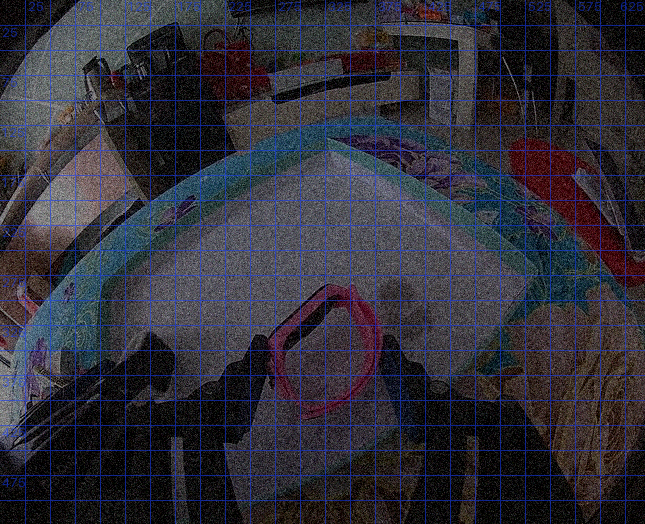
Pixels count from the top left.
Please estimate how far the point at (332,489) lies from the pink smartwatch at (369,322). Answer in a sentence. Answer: A straight line from the point at (332,489) to the pink smartwatch at (369,322) would be 3.6 inches long.
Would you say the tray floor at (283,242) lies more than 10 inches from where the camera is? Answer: nope
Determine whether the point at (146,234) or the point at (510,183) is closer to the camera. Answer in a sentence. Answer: Looking at the point at (146,234) and the point at (510,183), what sits nearer the lens is the point at (510,183).
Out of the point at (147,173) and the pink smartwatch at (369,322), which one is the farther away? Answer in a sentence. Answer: Out of the point at (147,173) and the pink smartwatch at (369,322), the one further from the camera is the point at (147,173).
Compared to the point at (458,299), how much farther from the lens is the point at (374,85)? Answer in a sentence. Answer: The point at (374,85) sits deeper in the scene than the point at (458,299), by 38.8 inches.
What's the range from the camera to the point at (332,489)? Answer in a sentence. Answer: In camera coordinates, the point at (332,489) has a depth of 3.6 inches.
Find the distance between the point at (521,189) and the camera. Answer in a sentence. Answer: The point at (521,189) sits 7.2 inches from the camera.
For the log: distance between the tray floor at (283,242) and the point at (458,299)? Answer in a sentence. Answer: The vector from the tray floor at (283,242) to the point at (458,299) has a length of 5.4 inches.
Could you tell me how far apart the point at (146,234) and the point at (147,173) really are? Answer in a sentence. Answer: The real-world distance between the point at (146,234) and the point at (147,173) is approximately 35.6 inches.
